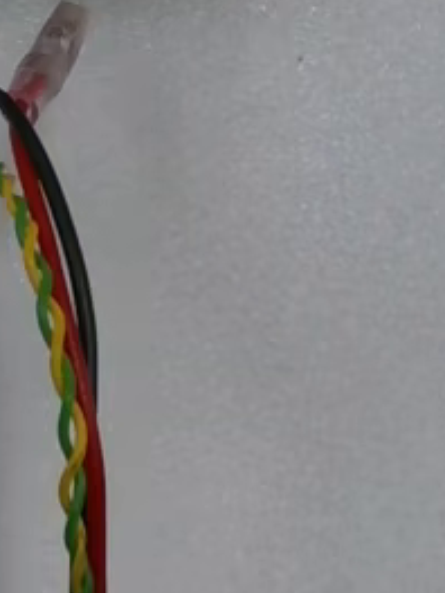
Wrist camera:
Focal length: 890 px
(1) Looking at this photo, what's the depth of the spot at (133, 151) in cm?
Solution: 14.0 centimeters
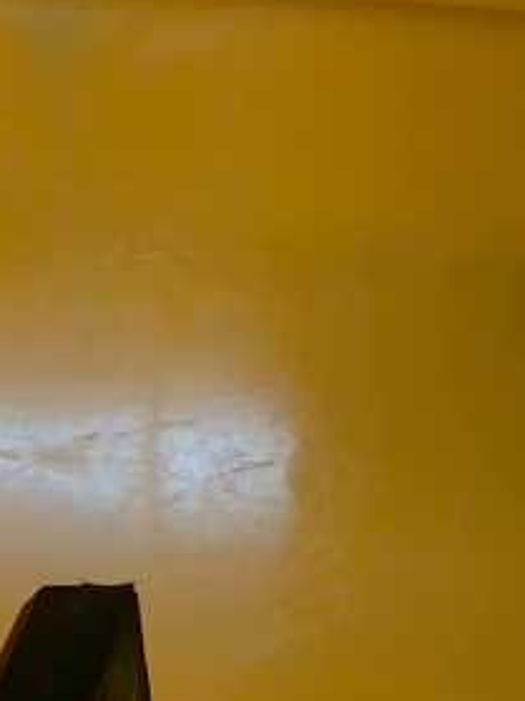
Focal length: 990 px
(2) Looking at this photo, what's the depth of the spot at (415, 581) in cm?
Solution: 28.6 centimeters
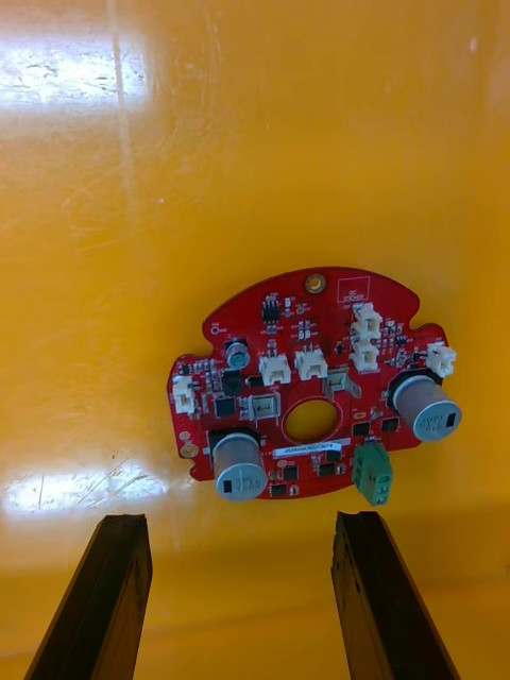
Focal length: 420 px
(3) Looking at this photo, what's the depth of the spot at (471, 476) in cm?
Solution: 16.6 centimeters
